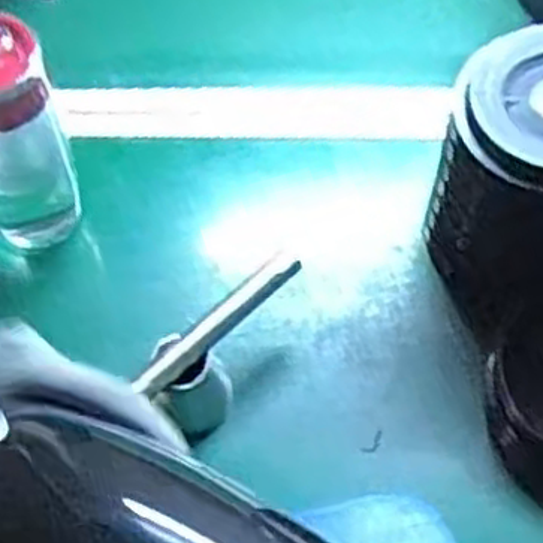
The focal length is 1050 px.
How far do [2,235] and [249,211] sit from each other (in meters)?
0.197

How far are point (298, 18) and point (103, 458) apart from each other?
82.1cm

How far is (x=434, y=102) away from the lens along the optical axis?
2.639 ft

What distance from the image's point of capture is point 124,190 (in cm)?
80.3

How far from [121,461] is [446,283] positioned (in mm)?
416

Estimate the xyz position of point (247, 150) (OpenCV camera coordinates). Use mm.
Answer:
(-19, -90, 804)

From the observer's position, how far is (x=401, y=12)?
1100mm

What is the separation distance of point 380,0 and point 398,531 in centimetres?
68.2

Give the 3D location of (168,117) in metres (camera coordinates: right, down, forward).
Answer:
(-0.077, -0.113, 0.789)

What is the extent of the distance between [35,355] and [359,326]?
1.193 ft

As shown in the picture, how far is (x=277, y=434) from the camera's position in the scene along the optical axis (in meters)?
0.688

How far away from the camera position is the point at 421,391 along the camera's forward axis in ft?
2.311

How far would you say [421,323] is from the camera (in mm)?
725

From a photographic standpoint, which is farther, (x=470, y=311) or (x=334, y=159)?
(x=334, y=159)

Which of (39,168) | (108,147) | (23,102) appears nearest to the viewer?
(23,102)

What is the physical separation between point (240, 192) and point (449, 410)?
0.244m

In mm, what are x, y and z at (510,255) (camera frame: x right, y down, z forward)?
(162, -10, 725)

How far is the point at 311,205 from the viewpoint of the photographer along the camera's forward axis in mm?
826

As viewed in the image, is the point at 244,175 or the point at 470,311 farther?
the point at 244,175

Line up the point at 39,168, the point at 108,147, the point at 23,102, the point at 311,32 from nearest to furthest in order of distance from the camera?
1. the point at 23,102
2. the point at 39,168
3. the point at 108,147
4. the point at 311,32

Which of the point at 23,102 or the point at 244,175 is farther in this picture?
the point at 244,175

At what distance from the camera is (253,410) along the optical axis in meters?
0.695

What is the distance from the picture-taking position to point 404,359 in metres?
0.716
